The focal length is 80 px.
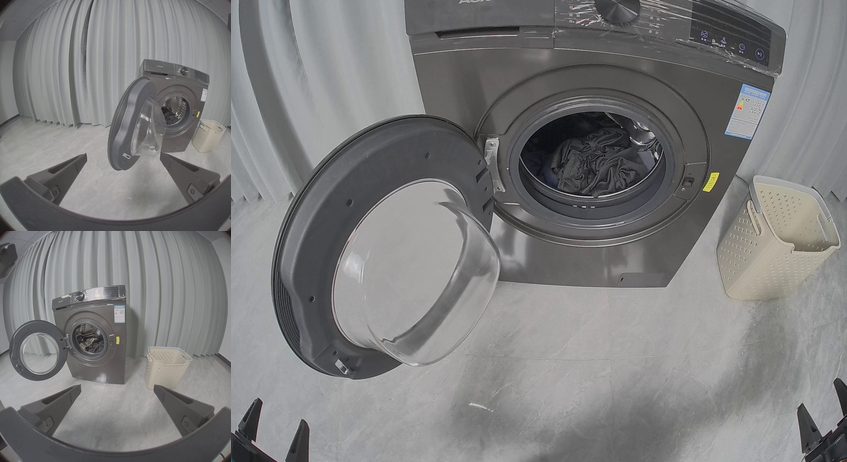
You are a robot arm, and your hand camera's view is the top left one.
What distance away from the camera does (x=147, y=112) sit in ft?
0.870

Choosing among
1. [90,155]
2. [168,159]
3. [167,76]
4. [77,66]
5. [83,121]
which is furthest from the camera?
[83,121]

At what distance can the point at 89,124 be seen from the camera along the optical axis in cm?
135.3

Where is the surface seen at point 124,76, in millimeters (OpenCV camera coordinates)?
(110, -526, 972)

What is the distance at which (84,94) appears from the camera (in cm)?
110.1

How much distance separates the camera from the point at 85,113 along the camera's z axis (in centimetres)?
122.8

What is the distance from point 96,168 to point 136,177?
13.94 inches

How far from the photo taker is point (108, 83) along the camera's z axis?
1.032m

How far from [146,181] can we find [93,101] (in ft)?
3.754

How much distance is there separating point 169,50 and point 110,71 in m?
0.872

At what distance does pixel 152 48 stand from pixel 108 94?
854mm

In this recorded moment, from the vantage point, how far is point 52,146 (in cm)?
82.4

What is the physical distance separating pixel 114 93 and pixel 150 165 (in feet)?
3.161

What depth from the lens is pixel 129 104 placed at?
0.216 metres

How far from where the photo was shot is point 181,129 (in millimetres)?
567

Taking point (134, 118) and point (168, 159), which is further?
point (134, 118)

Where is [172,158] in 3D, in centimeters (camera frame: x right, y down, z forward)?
(6.0, 4.6, 6.4)

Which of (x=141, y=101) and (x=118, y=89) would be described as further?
(x=118, y=89)

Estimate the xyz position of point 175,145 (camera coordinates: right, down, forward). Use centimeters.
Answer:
(60.9, 31.2, 63.6)

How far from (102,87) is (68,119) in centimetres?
73.8

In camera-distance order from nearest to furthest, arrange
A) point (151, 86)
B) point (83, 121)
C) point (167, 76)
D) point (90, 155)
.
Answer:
point (151, 86) < point (167, 76) < point (90, 155) < point (83, 121)

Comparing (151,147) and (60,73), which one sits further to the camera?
(60,73)

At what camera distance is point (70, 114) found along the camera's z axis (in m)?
1.121
